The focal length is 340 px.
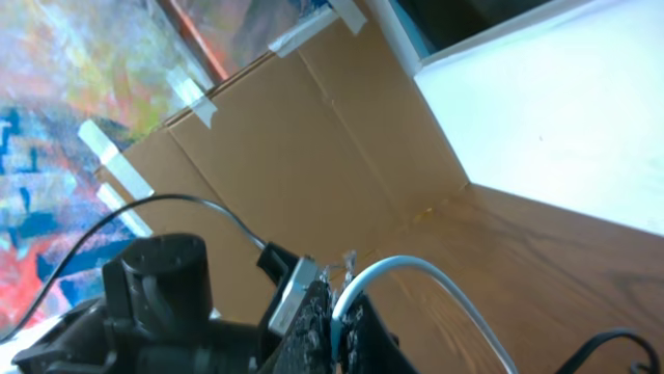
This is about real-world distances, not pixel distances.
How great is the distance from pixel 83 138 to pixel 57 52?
20.5 cm

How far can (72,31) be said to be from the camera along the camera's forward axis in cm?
78.5

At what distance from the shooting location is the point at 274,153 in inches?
35.01

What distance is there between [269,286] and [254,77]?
56.5 centimetres

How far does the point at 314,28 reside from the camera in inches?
33.72

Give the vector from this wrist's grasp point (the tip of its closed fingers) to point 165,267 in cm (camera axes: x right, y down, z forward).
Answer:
(-11.3, 2.2, 13.8)

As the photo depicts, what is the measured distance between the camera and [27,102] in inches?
31.28

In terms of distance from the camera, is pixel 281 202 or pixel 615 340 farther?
pixel 281 202

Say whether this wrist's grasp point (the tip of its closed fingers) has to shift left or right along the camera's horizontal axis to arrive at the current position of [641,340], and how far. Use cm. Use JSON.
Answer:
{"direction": "right", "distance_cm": 37.6}

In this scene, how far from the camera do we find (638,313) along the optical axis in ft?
1.403

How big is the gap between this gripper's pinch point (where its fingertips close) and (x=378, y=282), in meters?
0.766

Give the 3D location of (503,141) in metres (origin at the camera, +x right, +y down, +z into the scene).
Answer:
(0.374, -0.092, 0.717)

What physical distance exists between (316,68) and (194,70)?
1.006 feet

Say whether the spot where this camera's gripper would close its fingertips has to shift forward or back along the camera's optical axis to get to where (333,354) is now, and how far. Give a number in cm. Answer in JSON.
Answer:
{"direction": "back", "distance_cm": 3.2}

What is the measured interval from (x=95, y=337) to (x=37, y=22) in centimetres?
86.4

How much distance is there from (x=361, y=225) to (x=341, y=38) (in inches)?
19.87

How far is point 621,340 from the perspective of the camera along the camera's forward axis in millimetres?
413

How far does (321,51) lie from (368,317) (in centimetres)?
88.0

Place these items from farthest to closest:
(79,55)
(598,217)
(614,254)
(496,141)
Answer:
(79,55) → (496,141) → (598,217) → (614,254)

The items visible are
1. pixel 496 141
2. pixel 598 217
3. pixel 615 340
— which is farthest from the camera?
pixel 496 141

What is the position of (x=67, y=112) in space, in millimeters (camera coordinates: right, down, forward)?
(-635, -176, 810)

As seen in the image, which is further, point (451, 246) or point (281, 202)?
point (281, 202)

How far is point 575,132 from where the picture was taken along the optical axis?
0.527 m

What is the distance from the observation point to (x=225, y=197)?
890 millimetres

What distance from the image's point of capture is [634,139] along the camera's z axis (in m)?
0.446

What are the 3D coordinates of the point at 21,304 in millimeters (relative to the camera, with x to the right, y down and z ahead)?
(-795, 310, 863)

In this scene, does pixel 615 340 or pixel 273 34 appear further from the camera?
pixel 273 34
